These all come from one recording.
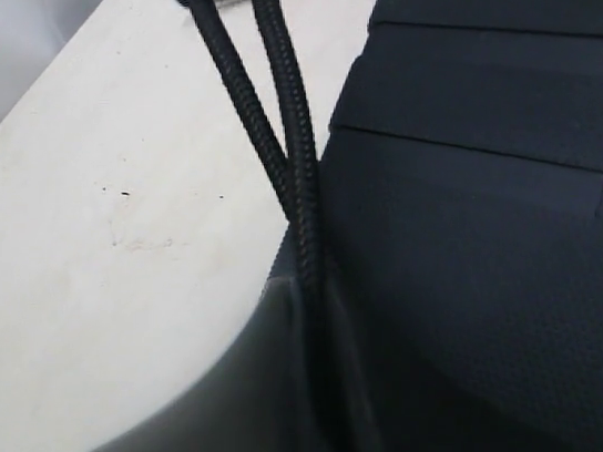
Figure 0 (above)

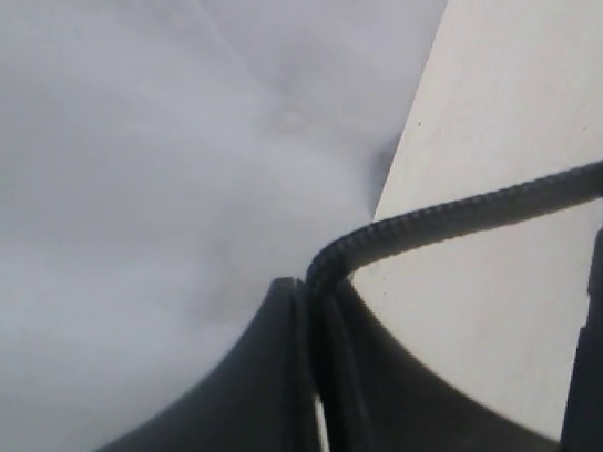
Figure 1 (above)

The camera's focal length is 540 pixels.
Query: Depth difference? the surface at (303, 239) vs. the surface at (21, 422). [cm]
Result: ~8.4cm
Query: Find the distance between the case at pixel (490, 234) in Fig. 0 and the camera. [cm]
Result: ~13.4cm
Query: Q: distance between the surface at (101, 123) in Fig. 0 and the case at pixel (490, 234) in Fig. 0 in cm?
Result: ~24.8cm
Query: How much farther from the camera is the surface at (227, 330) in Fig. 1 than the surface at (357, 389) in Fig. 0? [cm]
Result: 33.6cm
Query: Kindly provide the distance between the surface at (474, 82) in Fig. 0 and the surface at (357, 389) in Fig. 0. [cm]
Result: ~10.6cm
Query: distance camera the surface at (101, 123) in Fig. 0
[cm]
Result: ~31.3cm
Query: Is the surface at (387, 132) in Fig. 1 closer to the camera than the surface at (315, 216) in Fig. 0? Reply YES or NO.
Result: NO
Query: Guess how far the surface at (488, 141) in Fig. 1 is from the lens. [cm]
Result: ~36.7cm
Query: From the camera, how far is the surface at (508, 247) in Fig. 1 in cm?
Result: ~32.4cm
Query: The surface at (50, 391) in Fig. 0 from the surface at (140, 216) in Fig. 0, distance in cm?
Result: ~8.9cm
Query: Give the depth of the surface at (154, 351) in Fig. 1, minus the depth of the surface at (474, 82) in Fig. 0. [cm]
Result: 23.3cm
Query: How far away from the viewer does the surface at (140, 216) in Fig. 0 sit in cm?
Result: ~27.4cm
